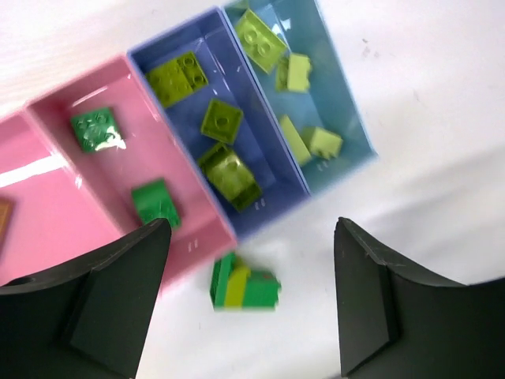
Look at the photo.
1. In the image, does the gripper appear to the left of the lime studded brick @ 219,163? Yes or no?
no
2. Would the fingers be to the right of the dark green lego @ 153,201 in this picture? Yes or no?
yes
